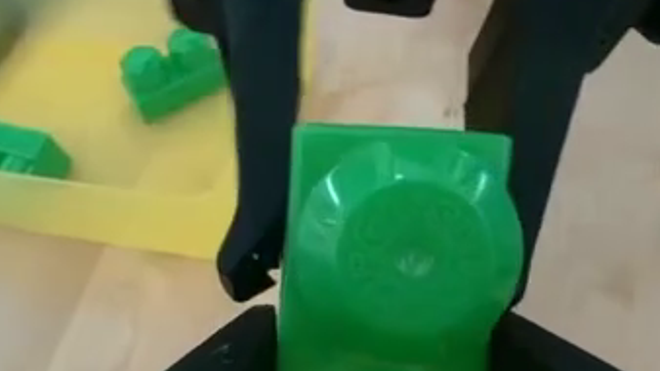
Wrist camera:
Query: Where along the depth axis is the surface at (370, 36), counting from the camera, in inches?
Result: The camera is 17.5 inches from the surface at (370, 36).
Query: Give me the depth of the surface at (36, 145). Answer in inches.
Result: Roughly 14.4 inches.
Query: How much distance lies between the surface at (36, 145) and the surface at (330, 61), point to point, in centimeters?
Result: approx 19.3 centimeters
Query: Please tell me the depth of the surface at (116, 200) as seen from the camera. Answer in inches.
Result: 12.1 inches.
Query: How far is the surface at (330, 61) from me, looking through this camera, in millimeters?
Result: Looks like 432 millimeters.
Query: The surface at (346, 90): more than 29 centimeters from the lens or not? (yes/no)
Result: Yes.
